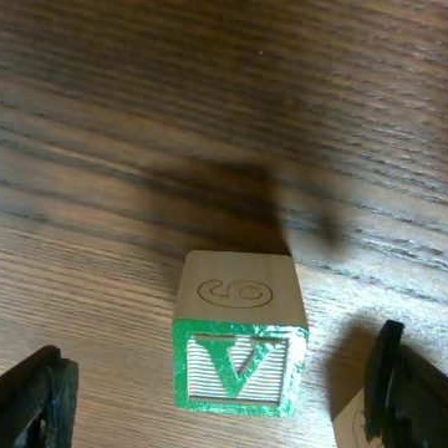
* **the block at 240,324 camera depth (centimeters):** 9
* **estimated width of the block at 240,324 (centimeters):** 3
